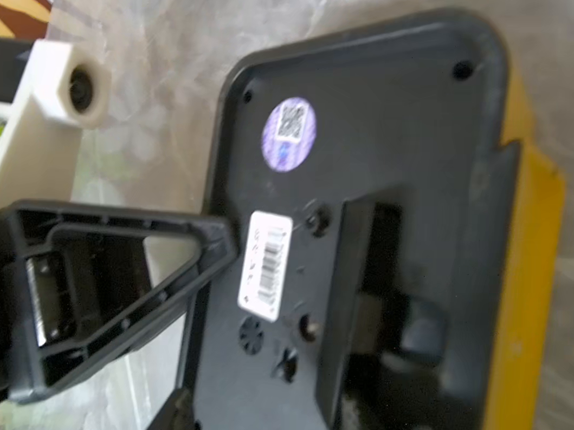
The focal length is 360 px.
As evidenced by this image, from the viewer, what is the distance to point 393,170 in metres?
0.10

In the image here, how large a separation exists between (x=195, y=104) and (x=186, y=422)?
6.95 inches

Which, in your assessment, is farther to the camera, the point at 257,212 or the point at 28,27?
the point at 28,27

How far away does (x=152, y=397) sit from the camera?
0.23 meters

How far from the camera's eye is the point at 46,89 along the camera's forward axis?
151mm

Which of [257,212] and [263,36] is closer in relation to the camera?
[257,212]

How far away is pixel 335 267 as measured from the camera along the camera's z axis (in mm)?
103

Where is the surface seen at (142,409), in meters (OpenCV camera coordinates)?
(-0.093, 0.115, 0.231)

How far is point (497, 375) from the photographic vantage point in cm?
7.8

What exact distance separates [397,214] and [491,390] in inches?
1.62

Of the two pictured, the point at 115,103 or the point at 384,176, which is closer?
the point at 384,176

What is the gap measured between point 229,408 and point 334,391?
0.174ft

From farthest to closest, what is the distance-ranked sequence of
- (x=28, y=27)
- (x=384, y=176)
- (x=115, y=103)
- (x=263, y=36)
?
(x=28, y=27) > (x=115, y=103) > (x=263, y=36) > (x=384, y=176)

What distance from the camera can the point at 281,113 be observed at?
130 mm

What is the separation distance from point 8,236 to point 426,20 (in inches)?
5.88

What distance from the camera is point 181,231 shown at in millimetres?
134

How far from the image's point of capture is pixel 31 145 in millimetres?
155

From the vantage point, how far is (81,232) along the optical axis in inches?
5.19

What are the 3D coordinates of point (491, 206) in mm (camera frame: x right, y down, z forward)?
(42, -2, 79)

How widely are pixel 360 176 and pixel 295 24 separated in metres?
0.10

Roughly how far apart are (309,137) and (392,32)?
0.04 meters

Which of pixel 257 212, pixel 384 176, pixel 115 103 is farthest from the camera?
pixel 115 103

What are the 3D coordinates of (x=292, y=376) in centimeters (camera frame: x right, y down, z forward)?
(0.1, 4.6, 11.5)
